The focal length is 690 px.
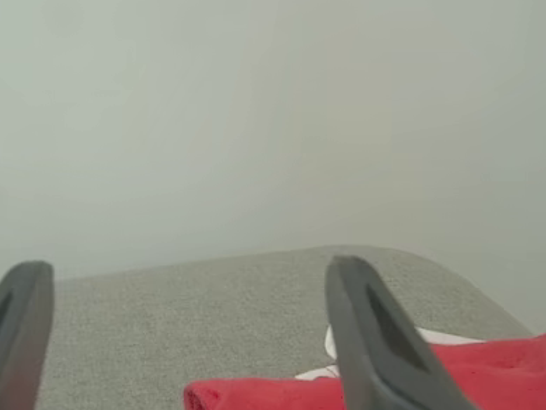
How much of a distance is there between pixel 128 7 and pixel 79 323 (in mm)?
264

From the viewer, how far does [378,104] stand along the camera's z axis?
0.622m

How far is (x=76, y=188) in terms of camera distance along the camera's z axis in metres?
0.558

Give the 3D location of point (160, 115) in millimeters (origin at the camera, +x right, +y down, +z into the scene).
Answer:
(-91, -72, 560)

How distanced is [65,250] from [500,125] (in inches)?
16.38

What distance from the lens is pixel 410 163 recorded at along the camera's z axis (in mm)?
656

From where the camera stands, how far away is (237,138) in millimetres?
589

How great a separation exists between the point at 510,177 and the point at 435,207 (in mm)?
82

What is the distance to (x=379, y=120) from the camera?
62.8cm

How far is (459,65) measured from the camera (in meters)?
0.635

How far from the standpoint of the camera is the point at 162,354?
34.7 cm

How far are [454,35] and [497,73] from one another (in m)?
0.061

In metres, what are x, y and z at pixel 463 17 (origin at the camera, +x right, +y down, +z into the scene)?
(0.162, -0.159, 0.620)

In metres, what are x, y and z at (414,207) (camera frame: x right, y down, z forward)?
(0.135, 0.003, 0.676)

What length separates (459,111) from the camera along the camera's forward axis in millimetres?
653

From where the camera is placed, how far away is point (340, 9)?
579 mm
